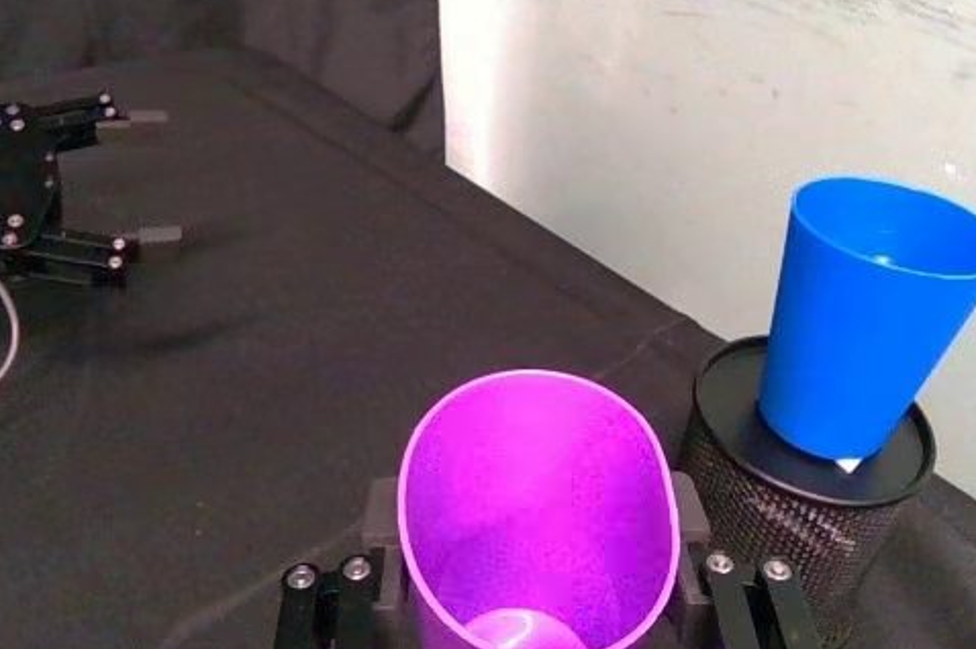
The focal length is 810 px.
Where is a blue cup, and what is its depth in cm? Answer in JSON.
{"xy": [838, 368], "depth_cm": 25.3}
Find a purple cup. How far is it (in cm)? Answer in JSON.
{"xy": [535, 492], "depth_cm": 17.5}
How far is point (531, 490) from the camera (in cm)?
17.5
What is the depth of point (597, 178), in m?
0.931
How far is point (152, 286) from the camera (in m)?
0.490
